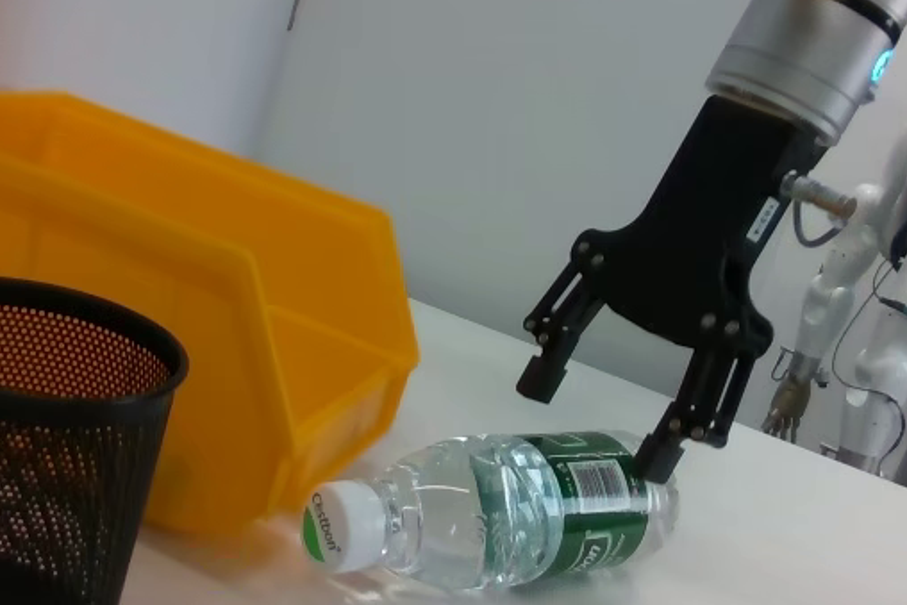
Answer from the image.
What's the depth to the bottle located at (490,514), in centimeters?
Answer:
about 42 centimeters
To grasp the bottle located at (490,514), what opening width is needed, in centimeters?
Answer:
about 6 centimeters
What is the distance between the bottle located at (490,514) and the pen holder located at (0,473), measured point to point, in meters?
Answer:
about 0.20 meters
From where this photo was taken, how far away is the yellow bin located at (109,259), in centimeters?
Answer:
about 39 centimeters
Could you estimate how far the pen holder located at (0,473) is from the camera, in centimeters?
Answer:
about 27 centimeters
